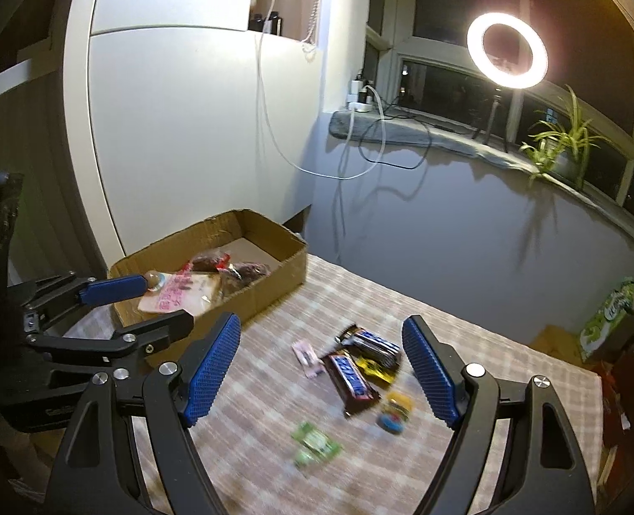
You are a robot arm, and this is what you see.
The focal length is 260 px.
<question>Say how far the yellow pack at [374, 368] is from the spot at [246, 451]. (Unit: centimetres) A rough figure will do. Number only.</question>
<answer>16</answer>
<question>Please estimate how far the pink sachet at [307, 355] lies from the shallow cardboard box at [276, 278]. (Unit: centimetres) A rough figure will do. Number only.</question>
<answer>10</answer>
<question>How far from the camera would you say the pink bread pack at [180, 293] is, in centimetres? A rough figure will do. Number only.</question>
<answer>28</answer>
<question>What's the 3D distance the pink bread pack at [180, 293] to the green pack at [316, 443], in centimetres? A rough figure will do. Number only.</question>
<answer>22</answer>
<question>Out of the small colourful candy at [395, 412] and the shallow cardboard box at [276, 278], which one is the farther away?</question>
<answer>shallow cardboard box</answer>
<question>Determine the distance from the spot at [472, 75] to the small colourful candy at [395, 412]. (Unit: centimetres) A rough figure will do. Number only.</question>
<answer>135</answer>
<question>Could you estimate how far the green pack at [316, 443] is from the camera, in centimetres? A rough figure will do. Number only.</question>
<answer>19</answer>
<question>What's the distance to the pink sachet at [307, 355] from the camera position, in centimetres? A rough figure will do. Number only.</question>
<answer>27</answer>
